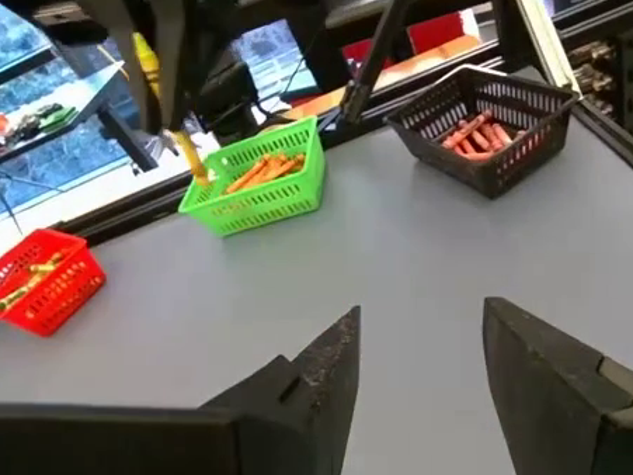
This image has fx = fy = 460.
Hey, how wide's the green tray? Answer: 16.3 cm.
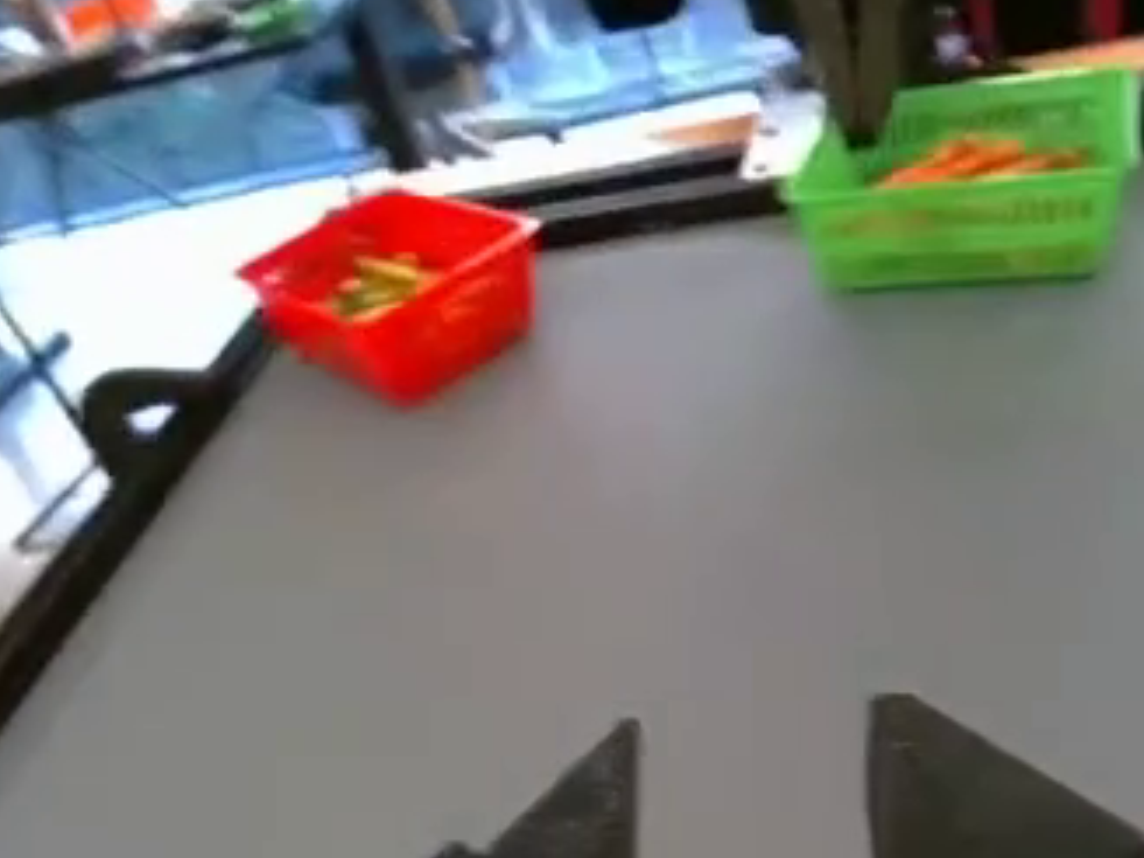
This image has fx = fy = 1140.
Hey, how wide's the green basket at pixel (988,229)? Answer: 15.1 cm.
